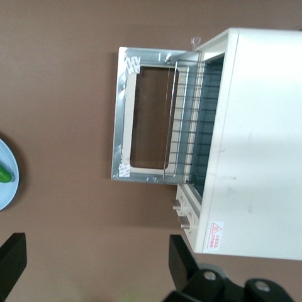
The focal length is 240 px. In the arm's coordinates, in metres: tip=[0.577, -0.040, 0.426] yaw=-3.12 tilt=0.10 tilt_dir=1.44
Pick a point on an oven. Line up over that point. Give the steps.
Oven: pixel (259, 145)
Going straight down, the gripper lands at: (116, 135)
Gap right in the picture ≈ 0.220 m
Gap up in the picture ≈ 0.011 m (measured in the arm's xy plane; from this camera angle, the point appears below the landing spot)
Picture right, in the arm's axes = (cos(yaw), sin(yaw)) = (cos(-3.12), sin(-3.12)) = (-1.000, -0.022)
Picture up, in the arm's axes = (-sin(yaw), cos(yaw)) = (0.022, -1.000)
Move = gap right * picture right + gap up * picture up = 0.220 * (-1.000, -0.022) + 0.011 * (0.022, -1.000) = (-0.220, -0.016) m
New position = tip + move = (0.577, -0.040) + (-0.220, -0.016) = (0.357, -0.056) m
Distance to move = sqrt((-0.220)^2 + (-0.016)^2) = 0.221 m
Already lined up (within 0.02 m)? 0.221 >= 0.02, so no
